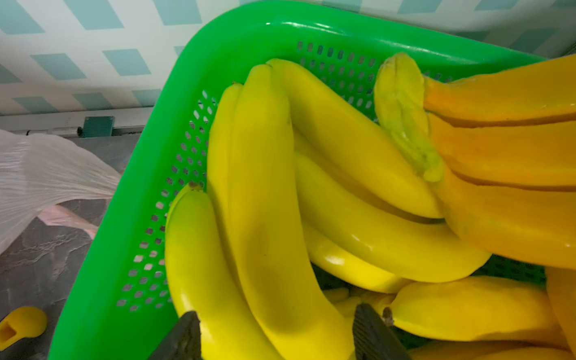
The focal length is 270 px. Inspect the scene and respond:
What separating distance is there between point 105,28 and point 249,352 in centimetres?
23.8

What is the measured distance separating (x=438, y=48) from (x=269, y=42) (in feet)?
0.37

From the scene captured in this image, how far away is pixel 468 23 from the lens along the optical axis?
0.23 metres

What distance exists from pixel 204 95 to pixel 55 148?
98mm

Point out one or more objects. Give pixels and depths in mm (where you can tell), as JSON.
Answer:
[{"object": "green basket", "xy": [109, 322], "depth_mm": 128}, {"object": "banana", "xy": [260, 216]}]

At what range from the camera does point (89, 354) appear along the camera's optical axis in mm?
120

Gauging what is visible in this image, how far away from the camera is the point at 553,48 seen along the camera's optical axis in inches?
10.59

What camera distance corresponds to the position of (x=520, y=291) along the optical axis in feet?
0.55

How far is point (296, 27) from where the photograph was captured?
187 mm

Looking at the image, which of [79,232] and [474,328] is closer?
[474,328]

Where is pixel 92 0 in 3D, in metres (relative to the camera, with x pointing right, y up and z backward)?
(-0.140, 0.119, -0.186)

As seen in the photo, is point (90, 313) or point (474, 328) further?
point (474, 328)

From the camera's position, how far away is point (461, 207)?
5.26 inches

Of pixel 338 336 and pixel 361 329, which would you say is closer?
pixel 361 329

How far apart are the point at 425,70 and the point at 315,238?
0.431 feet

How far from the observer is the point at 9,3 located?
181 mm

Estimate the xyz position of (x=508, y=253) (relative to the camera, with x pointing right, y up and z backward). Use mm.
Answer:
(103, -32, -135)

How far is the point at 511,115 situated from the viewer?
0.14 m
